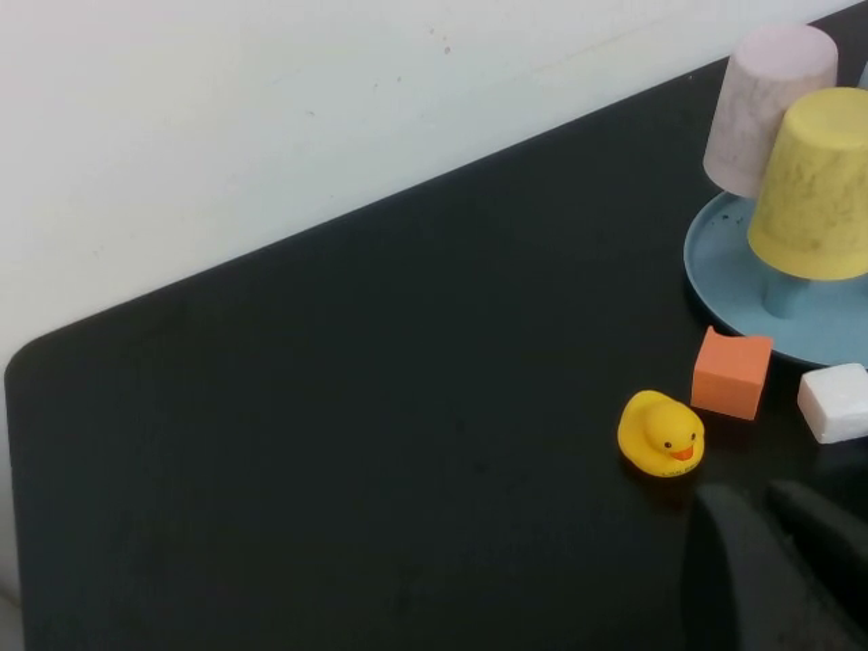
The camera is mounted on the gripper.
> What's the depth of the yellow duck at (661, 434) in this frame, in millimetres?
455 millimetres
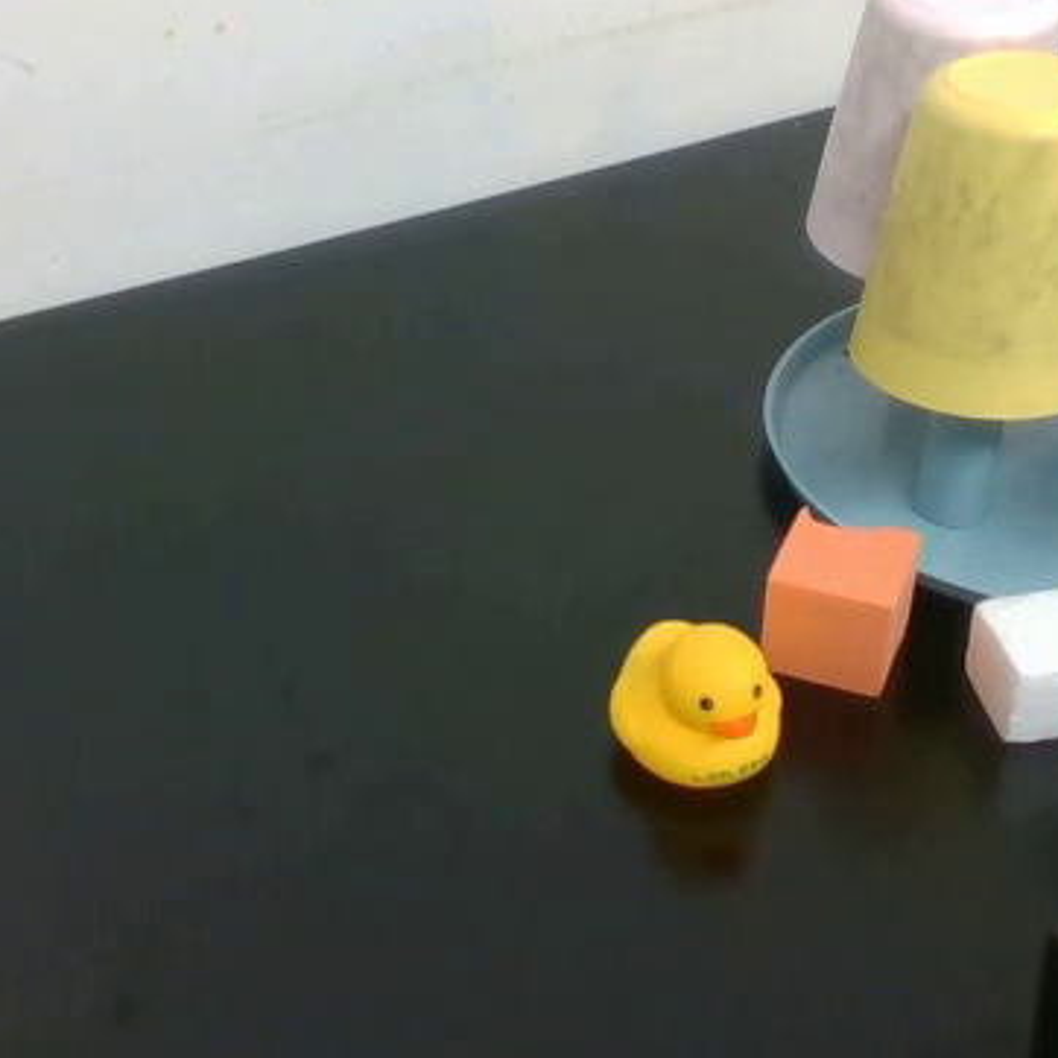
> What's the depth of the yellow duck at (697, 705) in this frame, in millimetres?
477 millimetres
